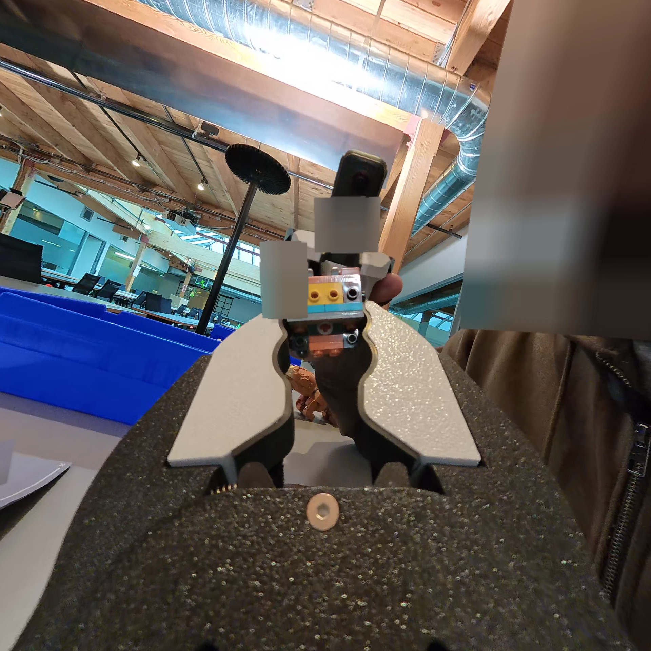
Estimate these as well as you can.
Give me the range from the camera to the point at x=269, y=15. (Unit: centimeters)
155.0 centimeters
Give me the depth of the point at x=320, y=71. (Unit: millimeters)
1696 millimeters
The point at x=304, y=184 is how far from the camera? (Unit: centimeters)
439.4 centimeters
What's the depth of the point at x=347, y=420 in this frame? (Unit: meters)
0.416 meters
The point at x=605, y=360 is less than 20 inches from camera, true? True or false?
True
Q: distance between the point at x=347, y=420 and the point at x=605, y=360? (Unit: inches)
11.8 inches
